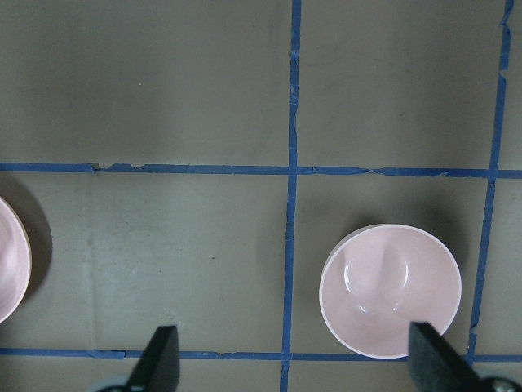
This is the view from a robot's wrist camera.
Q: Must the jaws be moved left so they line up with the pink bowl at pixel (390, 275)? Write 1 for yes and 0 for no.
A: 0
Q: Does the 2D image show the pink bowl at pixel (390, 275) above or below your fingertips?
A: above
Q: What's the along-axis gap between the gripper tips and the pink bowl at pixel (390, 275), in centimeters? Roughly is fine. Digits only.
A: 30
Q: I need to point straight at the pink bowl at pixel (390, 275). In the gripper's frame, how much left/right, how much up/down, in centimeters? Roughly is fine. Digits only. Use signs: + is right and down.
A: [14, 7]
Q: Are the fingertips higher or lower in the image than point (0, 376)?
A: higher
